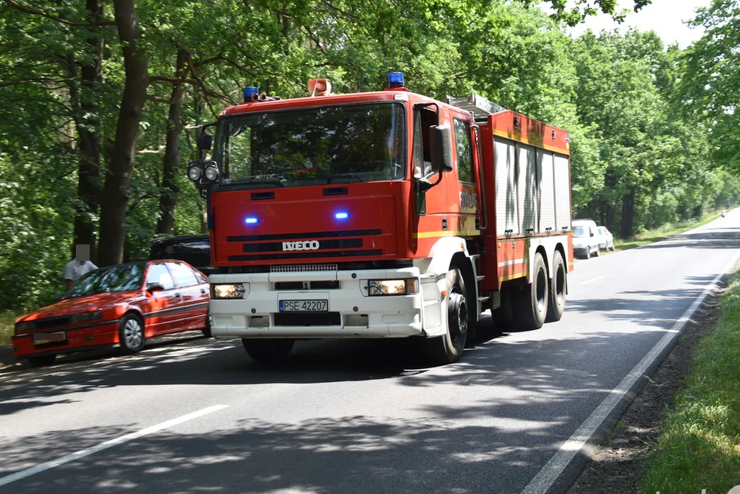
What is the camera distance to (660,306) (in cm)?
1636

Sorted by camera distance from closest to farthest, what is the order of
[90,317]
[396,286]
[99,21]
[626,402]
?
[626,402], [396,286], [90,317], [99,21]

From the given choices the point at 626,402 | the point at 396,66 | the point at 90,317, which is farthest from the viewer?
the point at 396,66

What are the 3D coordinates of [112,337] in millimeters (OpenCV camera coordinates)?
(-3826, 1338, 12749)

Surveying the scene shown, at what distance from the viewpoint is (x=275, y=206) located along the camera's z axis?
9.62m

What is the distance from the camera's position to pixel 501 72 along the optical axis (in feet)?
93.9

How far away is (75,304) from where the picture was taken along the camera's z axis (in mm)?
13032

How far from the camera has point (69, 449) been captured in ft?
21.5

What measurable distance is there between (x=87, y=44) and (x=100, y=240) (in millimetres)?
4720

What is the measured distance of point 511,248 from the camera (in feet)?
40.7

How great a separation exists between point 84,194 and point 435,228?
14402 mm

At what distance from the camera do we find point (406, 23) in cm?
1810

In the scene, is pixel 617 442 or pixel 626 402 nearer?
pixel 617 442

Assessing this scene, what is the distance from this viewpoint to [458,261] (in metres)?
10.7

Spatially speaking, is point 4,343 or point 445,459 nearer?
point 445,459

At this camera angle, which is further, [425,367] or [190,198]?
[190,198]

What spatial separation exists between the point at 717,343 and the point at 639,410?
143 inches

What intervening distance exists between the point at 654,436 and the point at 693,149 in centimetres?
5986

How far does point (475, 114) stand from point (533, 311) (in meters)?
3.34

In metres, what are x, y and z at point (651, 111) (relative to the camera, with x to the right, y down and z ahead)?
(19.80, -9.52, 61.16)

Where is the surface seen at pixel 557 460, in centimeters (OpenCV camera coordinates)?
(129, 147, 593)

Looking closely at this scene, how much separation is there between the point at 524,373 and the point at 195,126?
17.7 metres

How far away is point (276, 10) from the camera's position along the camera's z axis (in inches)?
733
